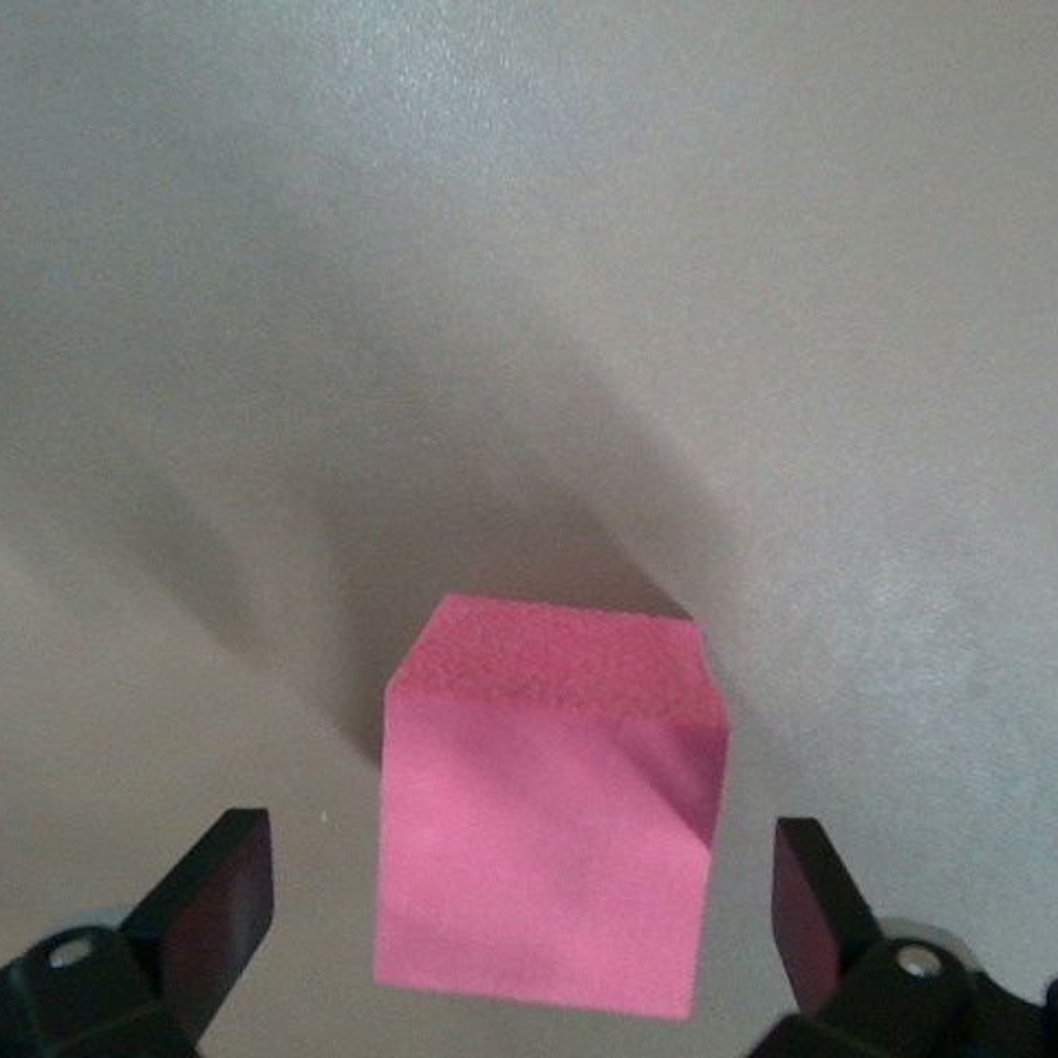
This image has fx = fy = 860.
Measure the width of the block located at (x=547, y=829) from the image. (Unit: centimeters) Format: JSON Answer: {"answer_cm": 5.8}
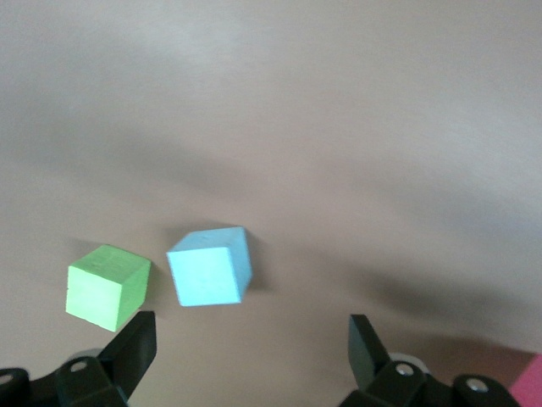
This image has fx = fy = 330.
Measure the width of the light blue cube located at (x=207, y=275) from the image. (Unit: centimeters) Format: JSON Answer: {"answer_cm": 8.3}
